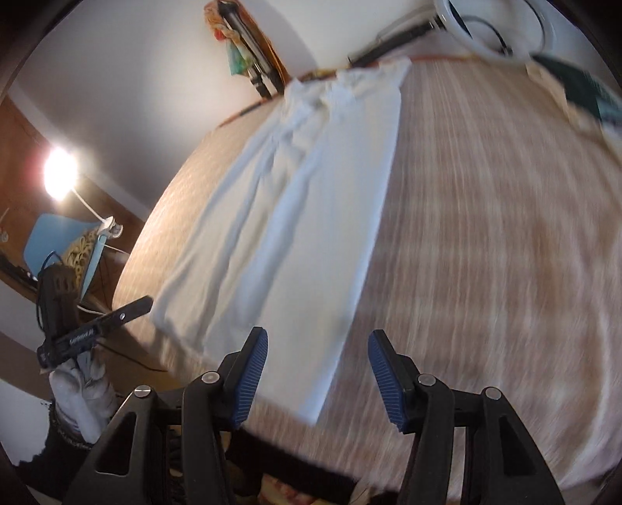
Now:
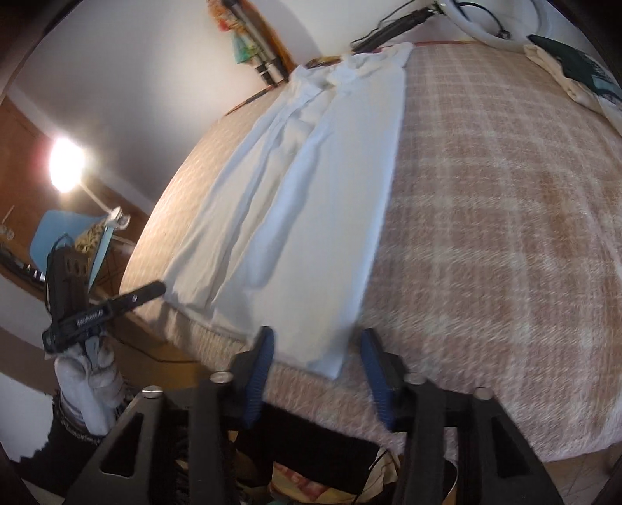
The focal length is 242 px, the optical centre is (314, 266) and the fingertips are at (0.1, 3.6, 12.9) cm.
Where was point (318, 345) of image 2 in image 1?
[302, 388]
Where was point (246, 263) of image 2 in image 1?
[236, 301]
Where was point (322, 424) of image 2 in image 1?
[303, 458]
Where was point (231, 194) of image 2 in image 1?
[222, 219]
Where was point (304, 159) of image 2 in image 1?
[295, 190]
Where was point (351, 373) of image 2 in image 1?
[330, 416]
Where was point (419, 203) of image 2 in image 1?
[406, 248]
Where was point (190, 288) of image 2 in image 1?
[182, 318]
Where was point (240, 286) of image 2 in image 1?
[229, 324]
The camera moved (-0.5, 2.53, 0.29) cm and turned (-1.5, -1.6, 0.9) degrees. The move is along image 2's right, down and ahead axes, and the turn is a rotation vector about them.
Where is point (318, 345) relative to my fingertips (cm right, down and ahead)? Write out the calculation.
Match in image 1: (302, 388)
Lens distortion: too large to triangulate
Depth ≈ 13.2 cm
Right of the camera ≈ 0.2 cm
Down from the camera ≈ 4.5 cm
Offset = (right, down, depth) − fingertips = (0.2, 4.5, 13.2) − (0.1, 3.6, 12.9) = (0.1, 0.9, 0.3) cm
Between the fingers? yes
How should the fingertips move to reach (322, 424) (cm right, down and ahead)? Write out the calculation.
Match in image 1: (303, 458)
Lens distortion: too large to triangulate
Depth ≈ 11.3 cm
Right of the camera ≈ 0.4 cm
Down from the camera ≈ 8.8 cm
Offset = (right, down, depth) − fingertips = (0.4, 8.8, 11.3) − (0.1, 3.6, 12.9) = (0.3, 5.2, -1.6) cm
Between the fingers? no
